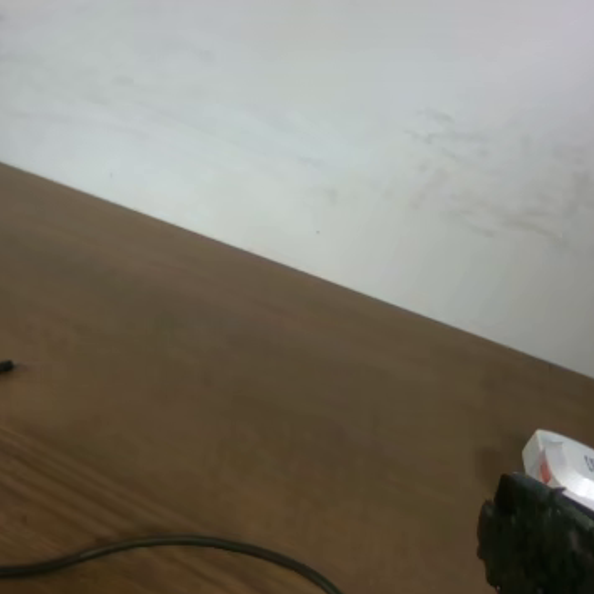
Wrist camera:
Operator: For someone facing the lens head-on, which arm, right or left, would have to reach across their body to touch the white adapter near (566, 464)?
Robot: Right.
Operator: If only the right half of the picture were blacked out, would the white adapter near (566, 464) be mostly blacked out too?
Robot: Yes.
